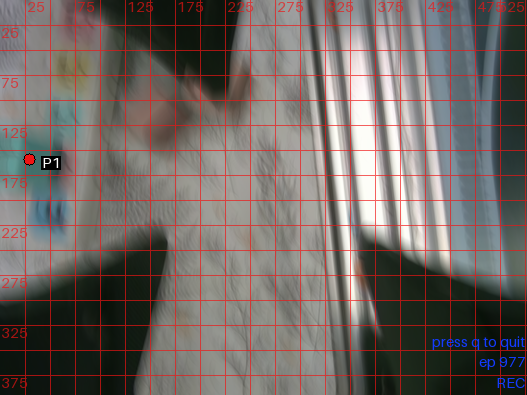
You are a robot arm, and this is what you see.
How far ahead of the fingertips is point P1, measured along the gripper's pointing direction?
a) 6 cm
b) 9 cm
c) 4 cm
b

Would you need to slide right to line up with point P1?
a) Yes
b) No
b

